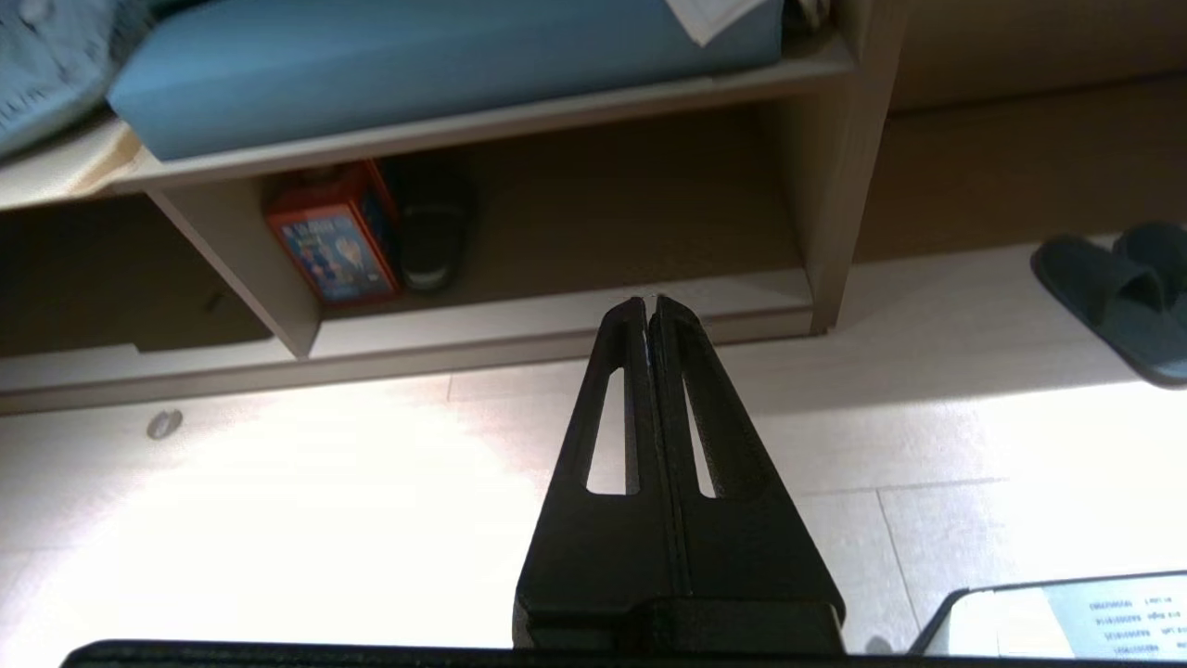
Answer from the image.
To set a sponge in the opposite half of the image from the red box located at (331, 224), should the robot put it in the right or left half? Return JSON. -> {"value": "right"}
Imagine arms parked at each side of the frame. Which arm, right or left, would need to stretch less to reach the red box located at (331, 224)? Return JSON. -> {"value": "left"}
